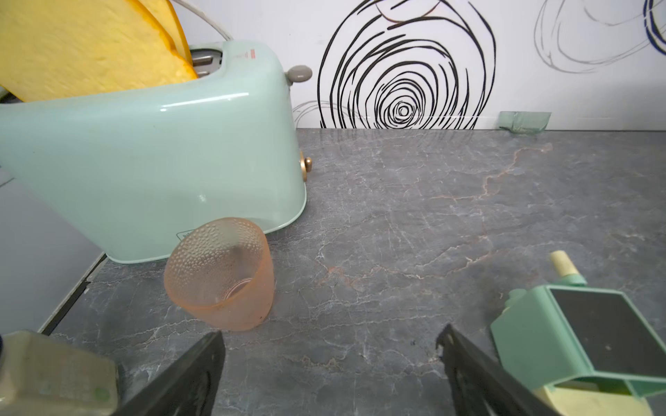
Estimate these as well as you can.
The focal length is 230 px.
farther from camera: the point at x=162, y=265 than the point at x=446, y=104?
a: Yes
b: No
b
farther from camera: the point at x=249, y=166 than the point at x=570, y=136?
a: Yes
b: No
b
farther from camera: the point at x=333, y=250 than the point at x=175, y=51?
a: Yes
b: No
a
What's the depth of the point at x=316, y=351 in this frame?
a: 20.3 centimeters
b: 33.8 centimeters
a
